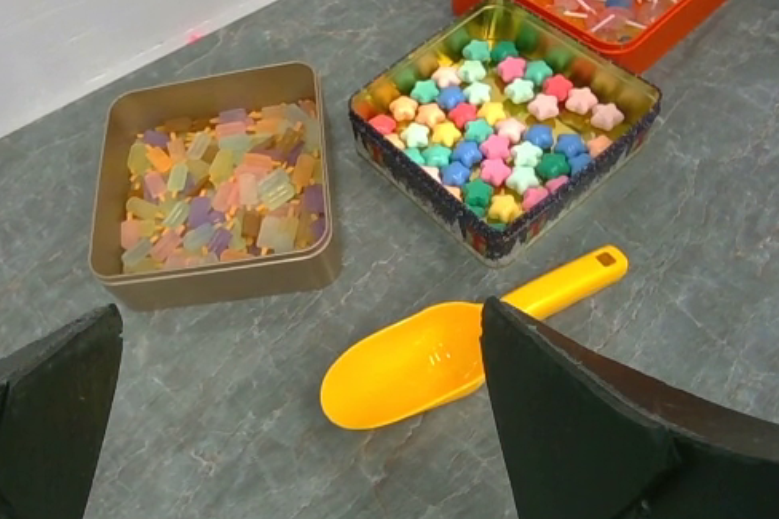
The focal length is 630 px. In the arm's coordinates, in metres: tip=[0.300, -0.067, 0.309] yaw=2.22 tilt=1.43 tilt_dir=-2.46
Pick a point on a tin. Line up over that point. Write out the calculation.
Tin: pixel (217, 288)
Where the gripper would land: (404, 507)
Gap right in the picture ≈ -0.125 m
Gap up in the picture ≈ 0.153 m
Picture right, in the arm's axes = (cos(yaw), sin(yaw)) = (cos(2.22), sin(2.22)) = (-0.605, 0.797)
Picture up, in the arm's axes = (-sin(yaw), cos(yaw)) = (-0.797, -0.605)
Move = gap right * picture right + gap up * picture up = -0.125 * (-0.605, 0.797) + 0.153 * (-0.797, -0.605) = (-0.046, -0.192) m
New position = tip + move = (0.300, -0.067) + (-0.046, -0.192) = (0.254, -0.259) m
Length of the move = sqrt((-0.046)^2 + (-0.192)^2) = 0.197 m
Lined up before moving (within 0.02 m)? 0.197 >= 0.02, so no
